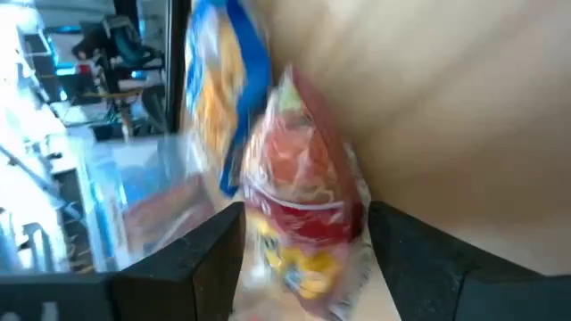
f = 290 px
(1) When the gripper slides sideways to push the blue-and-yellow packet @ 223,98, which side of the gripper leads, left or right, from the camera's view?
Solution: Left
(2) From the wrist camera's view, which side of the blue-and-yellow packet @ 223,98 faces away from the gripper: left or right?
Solution: Left
(3) Would a depth camera at this viewpoint give the red packet @ 307,222 a lesser depth reading than the blue-and-yellow packet @ 223,98?
Solution: Yes
